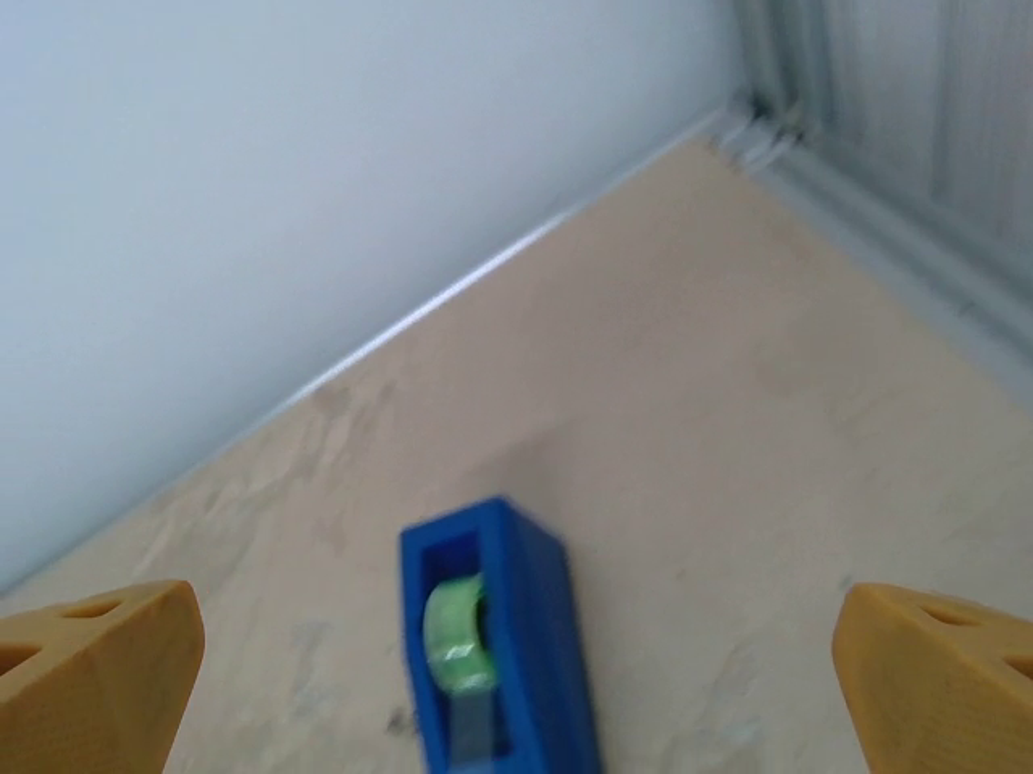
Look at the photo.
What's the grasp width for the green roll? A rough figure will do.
1 inch.
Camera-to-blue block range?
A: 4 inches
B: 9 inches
B
